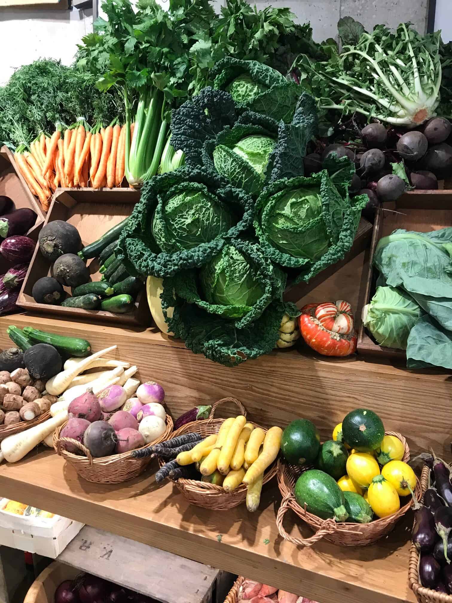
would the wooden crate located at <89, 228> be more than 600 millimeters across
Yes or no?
no

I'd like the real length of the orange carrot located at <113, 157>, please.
18.4 centimeters

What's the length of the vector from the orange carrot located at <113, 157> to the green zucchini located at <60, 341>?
55.5 centimeters

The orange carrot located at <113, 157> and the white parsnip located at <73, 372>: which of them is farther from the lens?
the orange carrot

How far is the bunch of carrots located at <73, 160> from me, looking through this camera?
159.1 centimeters

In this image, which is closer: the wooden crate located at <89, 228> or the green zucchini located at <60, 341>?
the green zucchini

